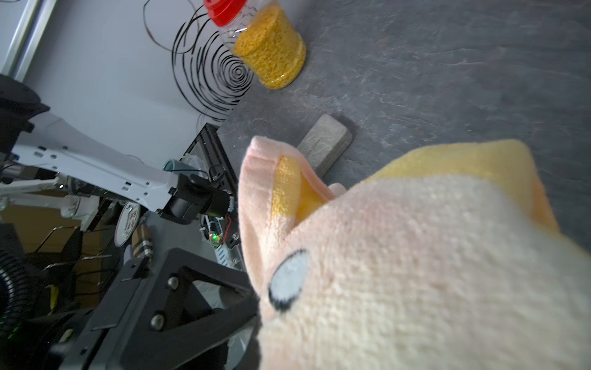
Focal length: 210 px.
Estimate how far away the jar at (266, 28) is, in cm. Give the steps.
Real span ≈ 13.3 cm
Endpoints: (232, 51), (286, 16)
Span in pixels = sqrt((286 - 232)^2 + (51 - 16)^2) = 64 px
Depth = focal length * real span / span in pixels = 210 * 13.3 / 64 = 43.6 cm
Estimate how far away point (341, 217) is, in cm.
6.2
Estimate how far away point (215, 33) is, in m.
0.55
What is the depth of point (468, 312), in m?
0.04
